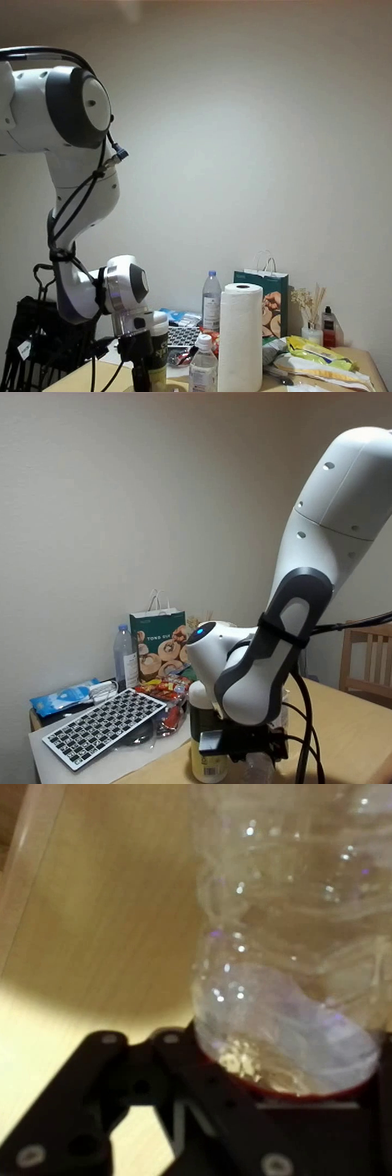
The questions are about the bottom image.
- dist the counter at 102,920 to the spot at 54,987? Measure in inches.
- Around 2.7 in.
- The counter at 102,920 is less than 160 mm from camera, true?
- Nope
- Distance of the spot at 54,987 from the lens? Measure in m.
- The depth is 0.261 m.
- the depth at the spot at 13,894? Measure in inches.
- 8.9 in.
